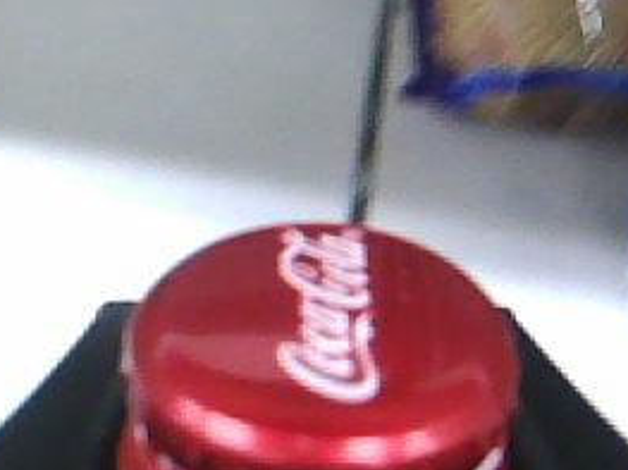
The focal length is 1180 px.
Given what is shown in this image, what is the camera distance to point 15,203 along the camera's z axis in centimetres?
41.0

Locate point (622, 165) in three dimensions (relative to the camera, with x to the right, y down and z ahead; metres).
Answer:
(0.121, -0.027, 0.467)

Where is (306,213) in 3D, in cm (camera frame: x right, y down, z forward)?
(-0.3, -0.8, 42.4)

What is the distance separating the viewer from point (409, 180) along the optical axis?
0.447 m

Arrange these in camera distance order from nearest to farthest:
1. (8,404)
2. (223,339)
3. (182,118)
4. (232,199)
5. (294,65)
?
1. (223,339)
2. (8,404)
3. (232,199)
4. (182,118)
5. (294,65)

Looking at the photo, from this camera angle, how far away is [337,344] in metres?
0.081

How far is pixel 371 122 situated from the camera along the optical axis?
475 millimetres

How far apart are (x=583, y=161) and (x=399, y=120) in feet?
0.243

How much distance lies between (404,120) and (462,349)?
39.5cm

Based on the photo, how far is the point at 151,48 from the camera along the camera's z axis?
1.624 ft

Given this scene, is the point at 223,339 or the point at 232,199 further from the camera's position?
the point at 232,199

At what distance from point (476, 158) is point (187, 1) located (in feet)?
0.519

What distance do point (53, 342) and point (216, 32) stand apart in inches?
7.60

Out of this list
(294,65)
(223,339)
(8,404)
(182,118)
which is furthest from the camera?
(294,65)

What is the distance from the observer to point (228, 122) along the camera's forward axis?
1.514 feet

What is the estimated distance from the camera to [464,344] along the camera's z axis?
0.087 metres

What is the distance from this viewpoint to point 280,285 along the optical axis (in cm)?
8.9

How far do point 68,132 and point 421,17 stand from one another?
146mm

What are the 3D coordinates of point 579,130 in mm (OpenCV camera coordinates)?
(105, -41, 467)

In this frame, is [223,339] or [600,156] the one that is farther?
[600,156]

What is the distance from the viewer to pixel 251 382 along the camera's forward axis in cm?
7.6

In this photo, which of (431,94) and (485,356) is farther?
(431,94)

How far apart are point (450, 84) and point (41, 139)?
15.9 cm
